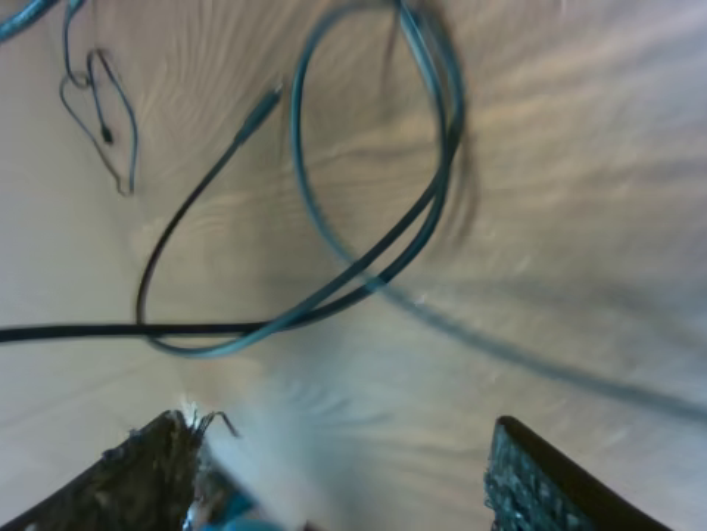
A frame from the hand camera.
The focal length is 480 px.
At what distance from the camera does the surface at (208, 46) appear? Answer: 31.8 centimetres
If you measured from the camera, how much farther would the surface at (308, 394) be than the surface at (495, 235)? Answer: 21.1 centimetres
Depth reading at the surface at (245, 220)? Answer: 37.1 centimetres
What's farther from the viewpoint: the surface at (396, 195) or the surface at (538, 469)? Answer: The surface at (396, 195)
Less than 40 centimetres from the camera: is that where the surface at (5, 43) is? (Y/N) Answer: N
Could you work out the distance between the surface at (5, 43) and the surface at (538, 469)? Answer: 91.3 centimetres
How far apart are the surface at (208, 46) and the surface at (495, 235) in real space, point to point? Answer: 24.3 centimetres
